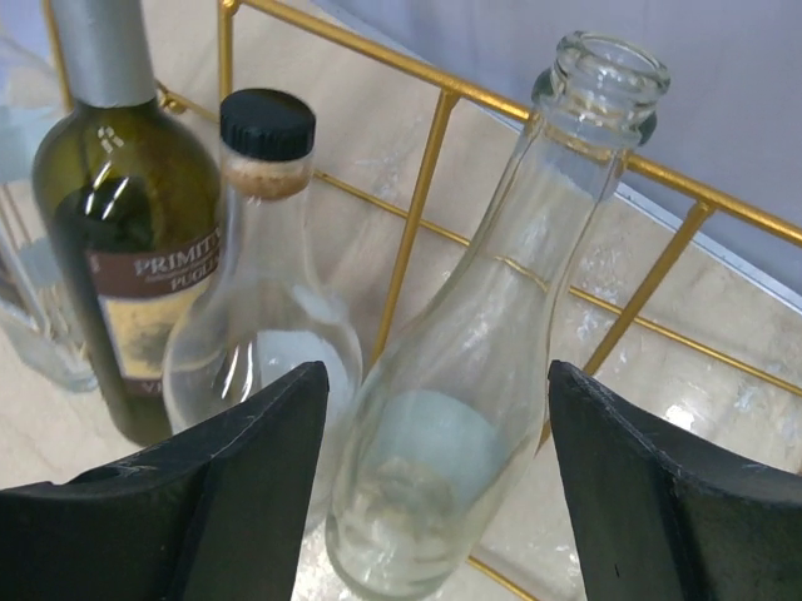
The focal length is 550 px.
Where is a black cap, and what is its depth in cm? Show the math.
Pixel: (265, 118)
Endpoints: (221, 125), (315, 125)
Size in the image = 315 - 221 = 94 px
True size ~ 2.7 cm
Depth = focal length * true size / size in the image = 550 * 2.7 / 94 = 15.8 cm
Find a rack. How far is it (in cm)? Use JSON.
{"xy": [712, 200], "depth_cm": 15.6}
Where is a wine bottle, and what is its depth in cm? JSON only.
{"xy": [125, 178], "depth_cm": 21.4}
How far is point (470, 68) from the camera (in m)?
0.400
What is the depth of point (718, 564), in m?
0.061
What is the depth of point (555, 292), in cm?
17.9
